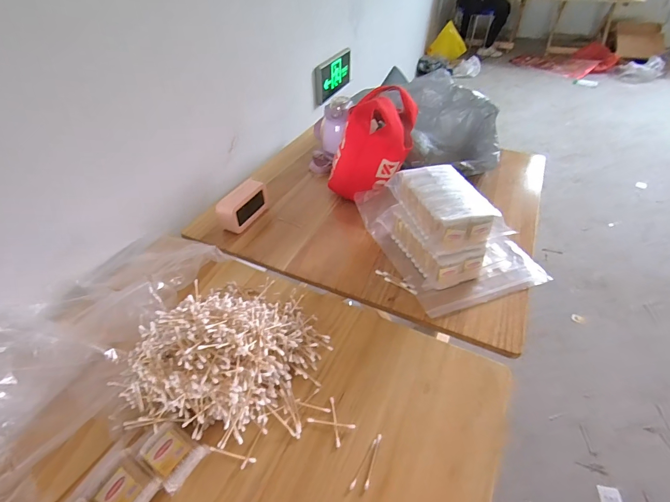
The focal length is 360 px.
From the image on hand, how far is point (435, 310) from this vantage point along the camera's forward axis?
2.256 ft

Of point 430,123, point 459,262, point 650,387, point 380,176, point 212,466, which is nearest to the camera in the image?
point 212,466

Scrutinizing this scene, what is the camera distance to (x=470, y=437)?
0.521m

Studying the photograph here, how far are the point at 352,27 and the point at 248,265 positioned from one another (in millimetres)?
1463

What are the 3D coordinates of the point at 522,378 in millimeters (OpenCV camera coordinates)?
(588, 400, 1134)

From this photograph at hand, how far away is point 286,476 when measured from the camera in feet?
1.620

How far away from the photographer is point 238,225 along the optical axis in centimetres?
84.3

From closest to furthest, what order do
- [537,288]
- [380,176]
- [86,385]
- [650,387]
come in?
[86,385]
[380,176]
[650,387]
[537,288]

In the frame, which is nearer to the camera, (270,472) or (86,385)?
(270,472)

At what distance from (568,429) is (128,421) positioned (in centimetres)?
112.9

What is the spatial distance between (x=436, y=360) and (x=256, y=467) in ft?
1.045

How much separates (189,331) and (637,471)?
1182mm

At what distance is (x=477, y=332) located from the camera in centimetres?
66.0

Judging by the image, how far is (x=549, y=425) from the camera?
1.046 m

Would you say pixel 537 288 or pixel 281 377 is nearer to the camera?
pixel 281 377

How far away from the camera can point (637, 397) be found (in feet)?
3.700

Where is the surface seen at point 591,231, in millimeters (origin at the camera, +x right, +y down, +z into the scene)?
(1167, -88, 1647)

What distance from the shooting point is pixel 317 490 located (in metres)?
0.478

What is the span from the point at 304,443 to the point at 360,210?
0.559 metres

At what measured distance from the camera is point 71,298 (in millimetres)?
668

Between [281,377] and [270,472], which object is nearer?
[270,472]

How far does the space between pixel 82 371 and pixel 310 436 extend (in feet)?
1.260

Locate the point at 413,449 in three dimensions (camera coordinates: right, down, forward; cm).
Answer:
(11.1, 28.0, 51.0)
